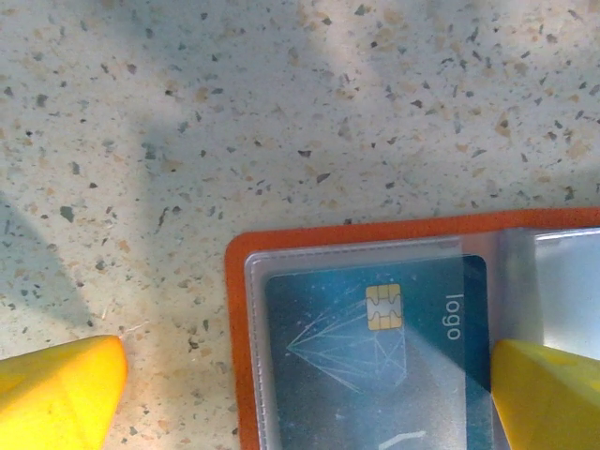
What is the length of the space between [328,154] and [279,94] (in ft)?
0.06

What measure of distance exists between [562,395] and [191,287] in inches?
3.34

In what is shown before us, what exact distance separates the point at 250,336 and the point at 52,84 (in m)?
0.08

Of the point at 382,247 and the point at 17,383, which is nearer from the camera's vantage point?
the point at 17,383

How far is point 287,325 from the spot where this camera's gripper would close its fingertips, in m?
0.009

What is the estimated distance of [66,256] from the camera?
0.10 m

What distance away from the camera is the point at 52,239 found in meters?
0.10

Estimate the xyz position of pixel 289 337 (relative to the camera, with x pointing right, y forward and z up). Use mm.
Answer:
(-3, 96, -30)

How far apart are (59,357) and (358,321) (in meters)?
0.07

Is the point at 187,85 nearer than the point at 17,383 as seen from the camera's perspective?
No

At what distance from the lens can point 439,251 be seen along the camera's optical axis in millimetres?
94

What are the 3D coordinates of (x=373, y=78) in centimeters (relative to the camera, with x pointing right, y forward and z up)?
(1.9, 9.1, 3.7)

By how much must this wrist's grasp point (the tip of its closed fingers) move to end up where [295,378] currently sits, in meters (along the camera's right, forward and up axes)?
(-0.002, 0.004, -0.007)

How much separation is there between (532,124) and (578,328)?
0.179 ft

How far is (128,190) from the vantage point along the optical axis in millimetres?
94

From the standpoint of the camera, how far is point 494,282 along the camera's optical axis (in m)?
0.10

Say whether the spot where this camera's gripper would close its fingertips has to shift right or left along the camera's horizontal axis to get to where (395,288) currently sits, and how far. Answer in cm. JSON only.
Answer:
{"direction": "right", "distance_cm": 2.3}

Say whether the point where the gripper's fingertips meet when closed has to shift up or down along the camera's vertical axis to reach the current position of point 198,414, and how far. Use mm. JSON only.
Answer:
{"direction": "down", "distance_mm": 19}

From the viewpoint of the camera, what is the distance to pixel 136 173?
9.3 centimetres

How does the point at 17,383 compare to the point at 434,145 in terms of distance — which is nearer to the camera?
the point at 17,383

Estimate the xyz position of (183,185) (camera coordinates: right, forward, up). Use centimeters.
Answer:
(-3.0, 9.4, 1.0)

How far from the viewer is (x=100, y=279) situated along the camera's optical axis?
96mm

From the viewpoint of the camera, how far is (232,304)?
9.7 cm

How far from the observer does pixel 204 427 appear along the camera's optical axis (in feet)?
0.33
